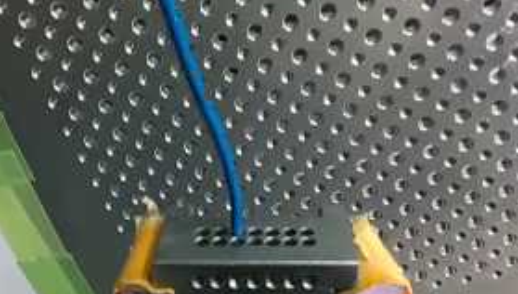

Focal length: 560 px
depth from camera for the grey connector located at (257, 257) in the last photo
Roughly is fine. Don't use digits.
Eleven centimetres
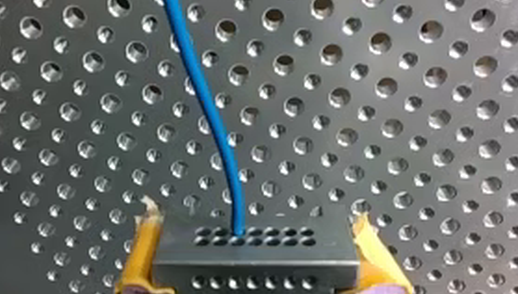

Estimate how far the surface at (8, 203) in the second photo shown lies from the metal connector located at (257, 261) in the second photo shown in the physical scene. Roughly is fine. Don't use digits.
Twenty-one centimetres
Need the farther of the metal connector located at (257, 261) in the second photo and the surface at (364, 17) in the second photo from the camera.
The surface at (364, 17) in the second photo
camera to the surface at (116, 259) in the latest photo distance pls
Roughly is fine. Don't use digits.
Thirty centimetres
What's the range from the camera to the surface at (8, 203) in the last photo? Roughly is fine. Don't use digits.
Twenty-eight centimetres
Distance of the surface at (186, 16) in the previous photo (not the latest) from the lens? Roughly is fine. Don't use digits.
Thirty centimetres
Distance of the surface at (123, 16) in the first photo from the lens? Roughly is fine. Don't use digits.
Thirty-one centimetres
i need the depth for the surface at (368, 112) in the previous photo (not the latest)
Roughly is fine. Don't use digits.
Thirty-three centimetres
